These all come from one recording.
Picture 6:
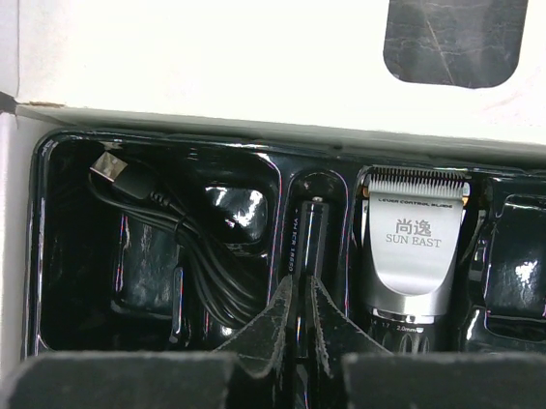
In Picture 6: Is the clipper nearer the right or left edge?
right

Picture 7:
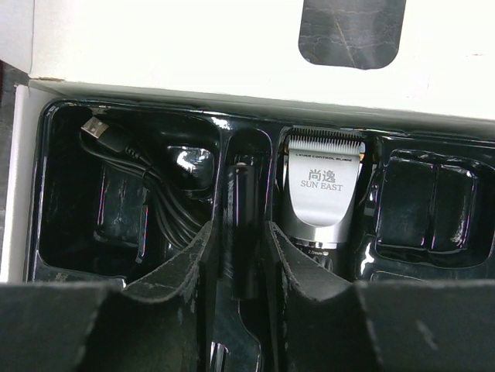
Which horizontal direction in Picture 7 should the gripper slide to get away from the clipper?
left

